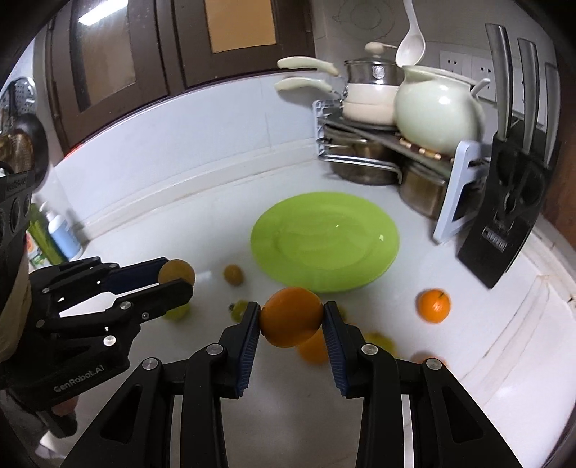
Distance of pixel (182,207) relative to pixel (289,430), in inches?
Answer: 19.1 inches
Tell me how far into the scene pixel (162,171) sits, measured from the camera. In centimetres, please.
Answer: The camera is 45.8 centimetres from pixel (162,171).
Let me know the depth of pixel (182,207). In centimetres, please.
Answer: 47.3 centimetres.
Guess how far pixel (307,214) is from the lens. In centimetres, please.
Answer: 38.3 centimetres from the camera.
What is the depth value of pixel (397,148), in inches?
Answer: 11.7 inches.
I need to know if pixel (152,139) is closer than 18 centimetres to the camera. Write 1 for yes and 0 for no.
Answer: 0
